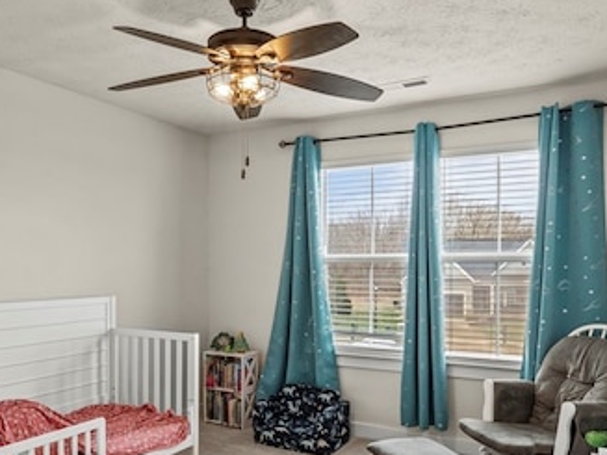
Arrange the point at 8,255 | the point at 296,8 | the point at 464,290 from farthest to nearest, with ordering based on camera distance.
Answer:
the point at 464,290, the point at 8,255, the point at 296,8

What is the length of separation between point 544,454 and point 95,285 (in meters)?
2.92

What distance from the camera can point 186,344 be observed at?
13.1 ft

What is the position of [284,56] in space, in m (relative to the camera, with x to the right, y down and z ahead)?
(-0.07, -0.64, 2.28)

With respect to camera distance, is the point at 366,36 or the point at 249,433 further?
the point at 249,433

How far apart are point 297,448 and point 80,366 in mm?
1544

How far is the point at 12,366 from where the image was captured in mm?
3292

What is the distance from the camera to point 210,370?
4.67 meters

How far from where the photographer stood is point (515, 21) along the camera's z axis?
2821 mm

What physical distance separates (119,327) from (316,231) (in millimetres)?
1597

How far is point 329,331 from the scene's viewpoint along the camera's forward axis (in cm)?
440

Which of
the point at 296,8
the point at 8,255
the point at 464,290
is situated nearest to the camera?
the point at 296,8

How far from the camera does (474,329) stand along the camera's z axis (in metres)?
4.02

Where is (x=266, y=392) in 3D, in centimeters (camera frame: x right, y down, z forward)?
(-29, 128, 445)

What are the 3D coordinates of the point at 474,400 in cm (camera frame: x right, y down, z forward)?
(114, 116, 391)

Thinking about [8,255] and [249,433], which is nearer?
[8,255]

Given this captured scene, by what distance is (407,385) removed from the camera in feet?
13.1

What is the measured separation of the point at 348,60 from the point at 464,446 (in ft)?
8.49

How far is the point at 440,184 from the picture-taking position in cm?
413

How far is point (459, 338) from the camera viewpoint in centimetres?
405

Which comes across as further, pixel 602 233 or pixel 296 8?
pixel 602 233

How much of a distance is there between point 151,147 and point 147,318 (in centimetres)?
130

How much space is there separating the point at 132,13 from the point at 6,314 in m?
1.82
